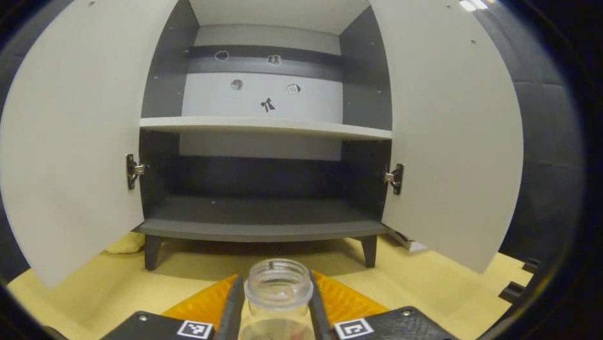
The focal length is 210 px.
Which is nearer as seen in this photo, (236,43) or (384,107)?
(384,107)

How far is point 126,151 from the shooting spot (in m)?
0.240

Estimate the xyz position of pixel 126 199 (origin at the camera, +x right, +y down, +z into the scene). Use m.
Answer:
(-0.278, 0.054, 0.241)

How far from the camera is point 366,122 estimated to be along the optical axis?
530 millimetres

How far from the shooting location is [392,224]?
1.265 feet

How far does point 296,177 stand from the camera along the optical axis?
63.0 centimetres

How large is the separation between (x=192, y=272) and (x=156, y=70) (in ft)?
1.689

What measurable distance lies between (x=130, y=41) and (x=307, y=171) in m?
0.587

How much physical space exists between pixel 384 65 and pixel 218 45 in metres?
0.521

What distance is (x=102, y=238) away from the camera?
0.166 metres

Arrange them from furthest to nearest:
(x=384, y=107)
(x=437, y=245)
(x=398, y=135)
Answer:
(x=384, y=107), (x=398, y=135), (x=437, y=245)

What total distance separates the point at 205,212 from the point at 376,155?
1.365ft

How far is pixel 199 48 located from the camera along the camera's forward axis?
1.695ft

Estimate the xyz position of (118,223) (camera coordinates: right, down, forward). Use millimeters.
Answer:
(-274, 94, 212)

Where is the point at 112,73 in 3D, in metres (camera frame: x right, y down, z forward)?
(-0.249, -0.155, 0.161)

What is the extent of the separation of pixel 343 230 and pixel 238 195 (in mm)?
317

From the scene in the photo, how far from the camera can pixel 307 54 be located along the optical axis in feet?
2.001

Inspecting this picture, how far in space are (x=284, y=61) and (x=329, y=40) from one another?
213 millimetres

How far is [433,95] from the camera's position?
0.278m

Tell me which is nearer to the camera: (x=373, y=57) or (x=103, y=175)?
(x=103, y=175)

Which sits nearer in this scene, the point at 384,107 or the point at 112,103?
the point at 112,103

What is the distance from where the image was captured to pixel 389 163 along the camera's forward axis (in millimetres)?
416

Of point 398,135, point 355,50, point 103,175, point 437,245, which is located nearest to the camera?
point 103,175
